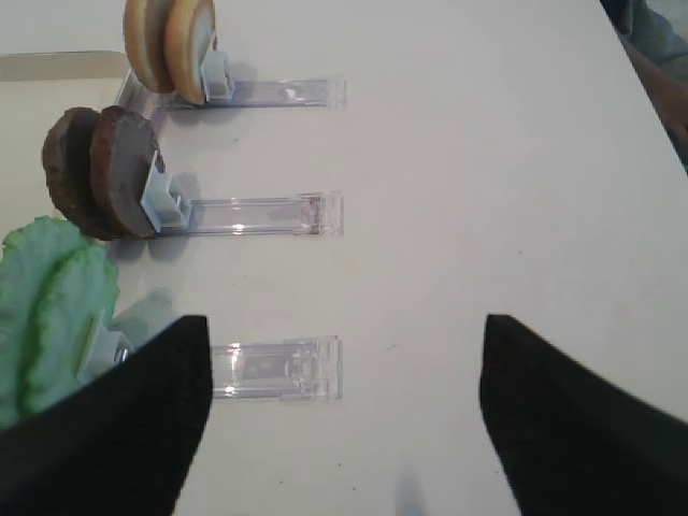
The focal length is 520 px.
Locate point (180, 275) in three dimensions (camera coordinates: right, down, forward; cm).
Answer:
(-11.4, 2.3, 35.8)

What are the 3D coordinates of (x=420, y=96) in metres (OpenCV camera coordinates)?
(0.066, -0.130, 0.471)

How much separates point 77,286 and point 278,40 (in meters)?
0.34

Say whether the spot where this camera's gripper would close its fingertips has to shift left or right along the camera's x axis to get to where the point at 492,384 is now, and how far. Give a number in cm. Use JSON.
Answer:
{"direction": "right", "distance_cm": 3.2}

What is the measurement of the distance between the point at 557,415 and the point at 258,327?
0.27m

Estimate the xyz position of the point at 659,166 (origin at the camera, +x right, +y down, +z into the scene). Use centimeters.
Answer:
(24.7, -6.0, 41.9)

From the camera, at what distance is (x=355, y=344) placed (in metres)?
0.33

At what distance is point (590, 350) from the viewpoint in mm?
326

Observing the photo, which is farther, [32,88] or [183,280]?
[32,88]

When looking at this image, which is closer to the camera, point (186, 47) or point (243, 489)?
point (243, 489)

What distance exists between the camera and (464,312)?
340 millimetres

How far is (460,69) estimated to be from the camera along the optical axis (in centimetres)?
49.4

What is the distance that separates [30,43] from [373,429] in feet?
1.59

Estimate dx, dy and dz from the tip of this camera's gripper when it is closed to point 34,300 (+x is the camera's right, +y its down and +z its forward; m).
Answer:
(-0.143, 0.002, 0.120)

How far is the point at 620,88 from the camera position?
1.564 feet

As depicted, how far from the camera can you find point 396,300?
0.34 m

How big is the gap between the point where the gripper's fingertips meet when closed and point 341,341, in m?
0.21

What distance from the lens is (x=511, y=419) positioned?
10.5 centimetres

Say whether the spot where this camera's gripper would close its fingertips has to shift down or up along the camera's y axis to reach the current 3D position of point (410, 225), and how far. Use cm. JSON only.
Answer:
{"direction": "up", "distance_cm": 3.7}

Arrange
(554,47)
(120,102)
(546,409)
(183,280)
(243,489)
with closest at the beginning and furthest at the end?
(546,409)
(243,489)
(183,280)
(120,102)
(554,47)

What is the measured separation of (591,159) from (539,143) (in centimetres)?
4.2

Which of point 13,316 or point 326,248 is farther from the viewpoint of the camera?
point 326,248

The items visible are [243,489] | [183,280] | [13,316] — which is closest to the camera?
[13,316]

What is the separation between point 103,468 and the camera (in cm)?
6.9

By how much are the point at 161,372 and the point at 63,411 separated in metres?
0.02

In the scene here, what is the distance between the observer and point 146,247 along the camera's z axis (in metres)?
0.37

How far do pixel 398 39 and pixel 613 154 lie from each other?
229 mm
